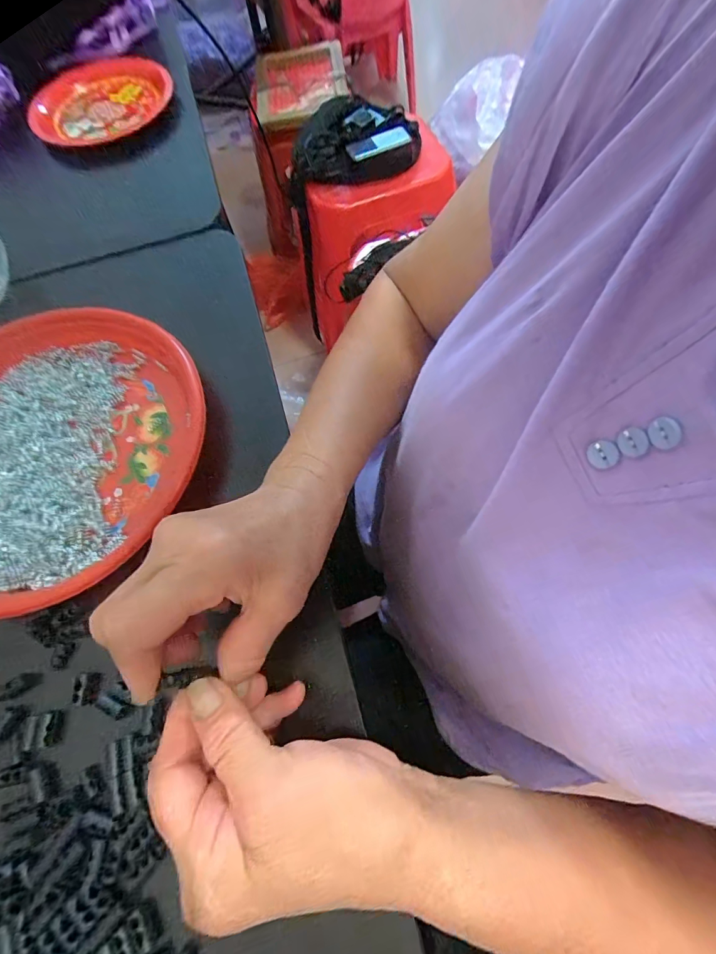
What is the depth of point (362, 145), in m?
0.755
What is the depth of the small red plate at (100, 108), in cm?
46.5
